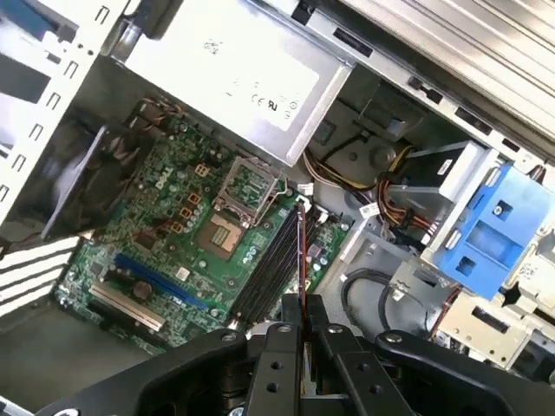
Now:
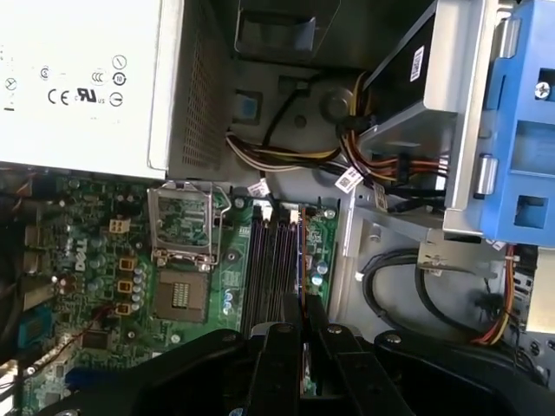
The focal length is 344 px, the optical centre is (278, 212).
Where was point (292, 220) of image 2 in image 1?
[320, 220]
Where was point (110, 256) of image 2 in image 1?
[183, 187]
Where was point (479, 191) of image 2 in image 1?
[446, 246]
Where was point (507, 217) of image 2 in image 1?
[453, 264]
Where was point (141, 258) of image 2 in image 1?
[204, 199]
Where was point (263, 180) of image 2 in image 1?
[311, 184]
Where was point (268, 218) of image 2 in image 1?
[305, 212]
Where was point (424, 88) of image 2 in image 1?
[442, 182]
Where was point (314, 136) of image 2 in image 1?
[357, 170]
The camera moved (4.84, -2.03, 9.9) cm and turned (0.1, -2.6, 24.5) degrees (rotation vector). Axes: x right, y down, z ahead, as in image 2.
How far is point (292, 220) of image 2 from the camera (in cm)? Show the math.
In image 1: (320, 220)
Lens distortion: small
Without the rotation = (320, 220) rotated by (-0.1, 2.6, -24.5) degrees = (335, 199)
Parallax in x = 335 − 292 = 43 px
Pixels from centre = 335 − 278 = 57 px
Depth = (focal length × move right − pixels from centre × move ahead) ÷ parallax = (344 × 4.84 − 57 × 9.9) ÷ 43 = (1664.96 − 564.3) ÷ 43 = 1100.66 ÷ 43 = 25.6 cm
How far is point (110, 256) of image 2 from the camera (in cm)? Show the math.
In image 1: (183, 187)
Lens distortion: small
Without the rotation = (183, 187) rotated by (-0.1, 2.6, -24.5) degrees = (197, 226)
Parallax in x = 197 − 110 = 87 px
Pixels from centre = 197 − 278 = -81 px
Depth = (focal length × move right − pixels from centre × move ahead) ÷ parallax = (344 × 4.84 − (-81) × 9.9) ÷ 87 = (1664.96 − (-801.9)) ÷ 87 = 2466.86 ÷ 87 = 28.4 cm
